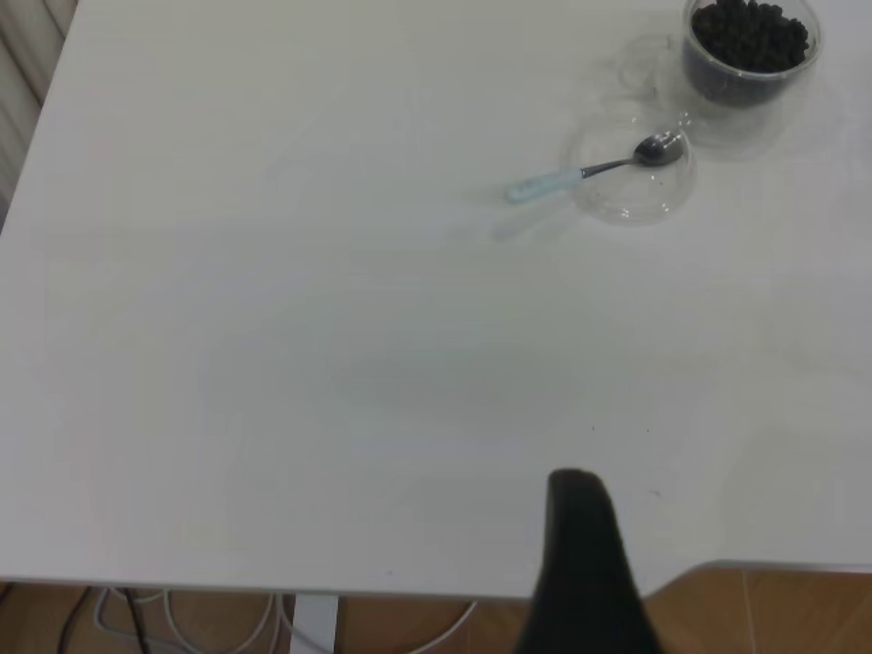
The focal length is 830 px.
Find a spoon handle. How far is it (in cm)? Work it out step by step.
Position in the image: (542, 184)
Endpoints: (505, 197), (626, 159)
Span in pixels = sqrt((626 - 505)^2 + (197 - 159)^2) = 127 px
Real span: about 8.8 cm
Depth = focal length * real span / span in pixels = 830 * 8.8 / 127 = 57.5 cm
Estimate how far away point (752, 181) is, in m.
0.56
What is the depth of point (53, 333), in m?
0.51
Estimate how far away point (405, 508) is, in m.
0.46
